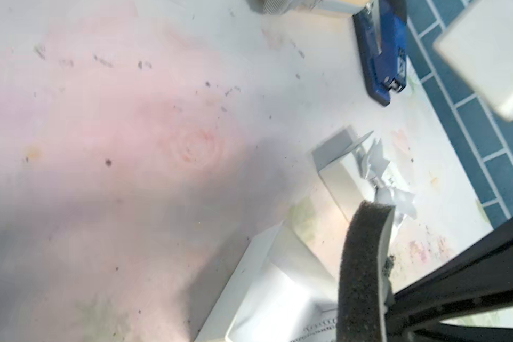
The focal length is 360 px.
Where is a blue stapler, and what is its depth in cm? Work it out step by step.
Position in the image: (382, 17)
Opposite edges: (357, 41), (406, 41)
Size in the image = 406 - 357 = 49 px
True size: about 5.7 cm
Distance = focal length * true size / size in the image = 360 * 5.7 / 49 = 41.9 cm
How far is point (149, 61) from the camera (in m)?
0.223
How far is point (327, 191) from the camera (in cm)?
29.4
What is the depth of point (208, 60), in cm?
25.8
